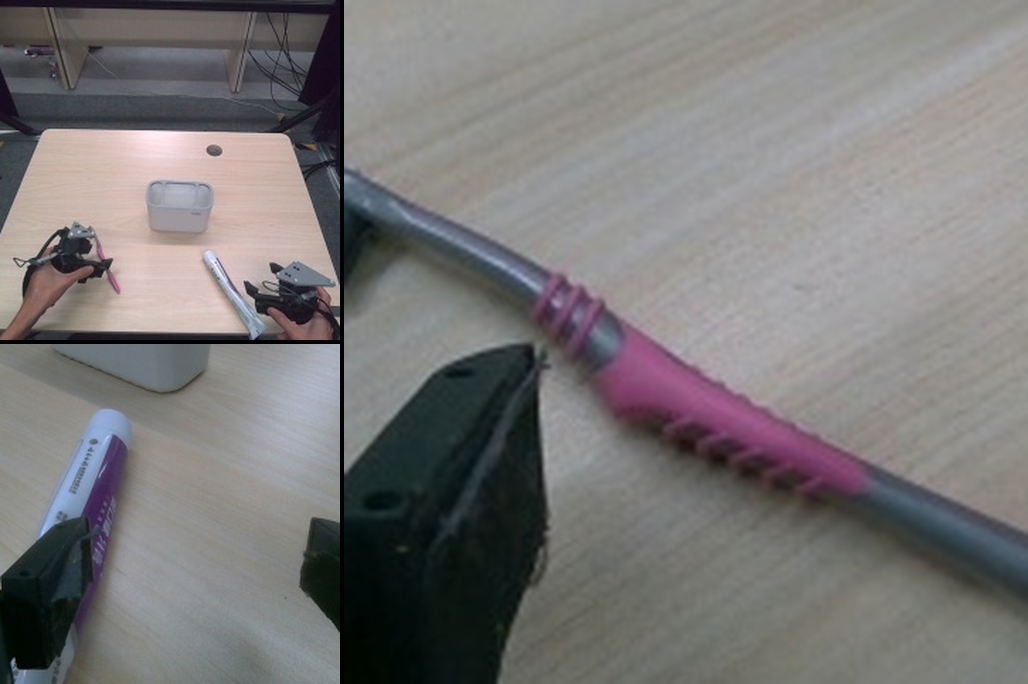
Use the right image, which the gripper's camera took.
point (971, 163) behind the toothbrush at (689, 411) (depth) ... 2.3 cm
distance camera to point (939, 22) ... 15.6 cm
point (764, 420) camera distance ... 12.3 cm
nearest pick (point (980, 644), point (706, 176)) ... point (980, 644)
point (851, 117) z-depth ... 14.9 cm
